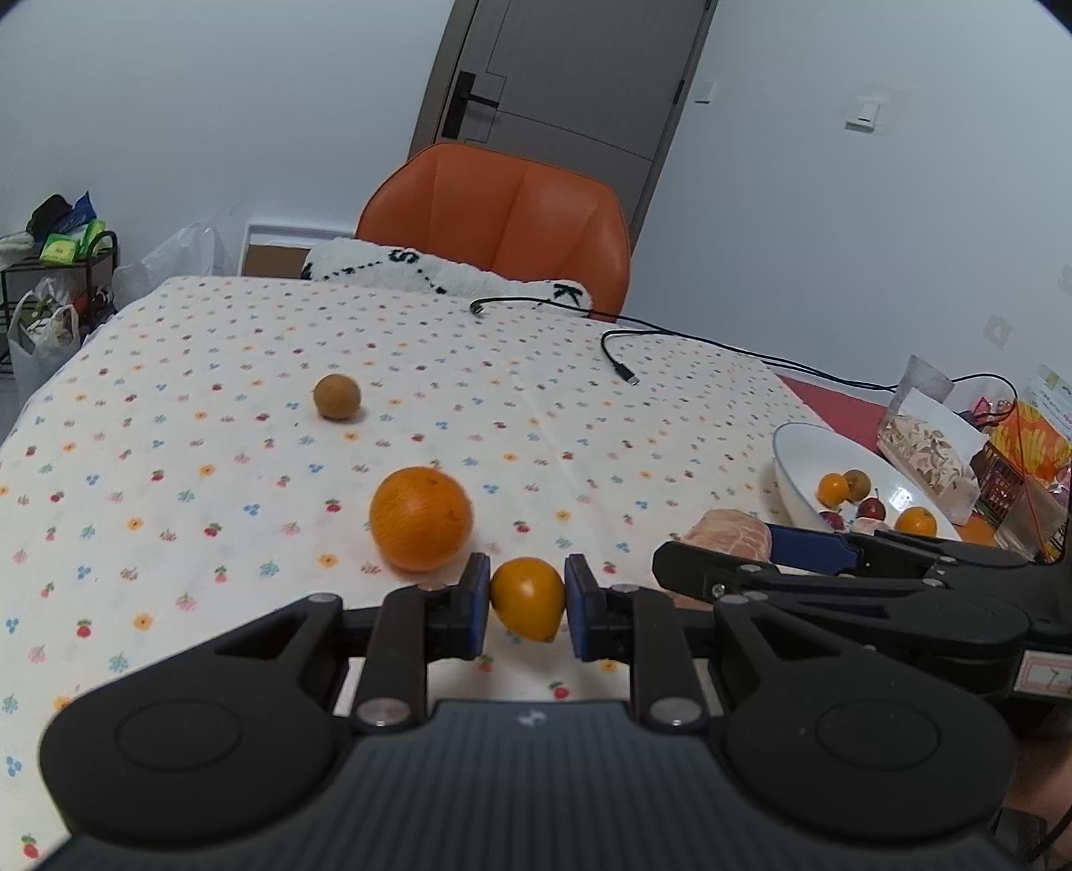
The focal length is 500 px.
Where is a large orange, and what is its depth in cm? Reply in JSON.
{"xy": [421, 518], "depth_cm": 17.8}
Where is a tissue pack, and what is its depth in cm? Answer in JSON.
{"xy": [928, 456], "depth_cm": 43.5}
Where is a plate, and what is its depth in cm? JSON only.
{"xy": [798, 456], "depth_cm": 34.6}
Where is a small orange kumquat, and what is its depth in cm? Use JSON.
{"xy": [528, 598], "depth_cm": 13.1}
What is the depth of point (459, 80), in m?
1.252
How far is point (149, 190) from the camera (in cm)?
111.1
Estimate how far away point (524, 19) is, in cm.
116.2
